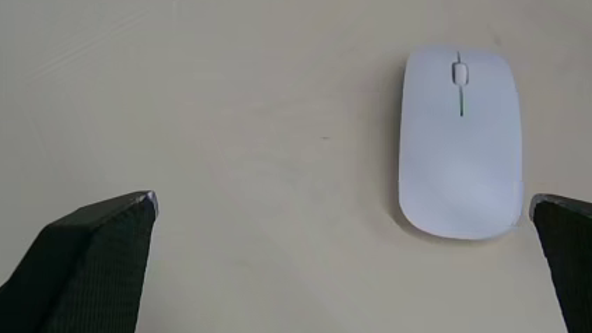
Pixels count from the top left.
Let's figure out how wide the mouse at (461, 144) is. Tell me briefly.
About 5.6 centimetres.
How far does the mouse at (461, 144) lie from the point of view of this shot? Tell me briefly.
26.4 centimetres from the camera.
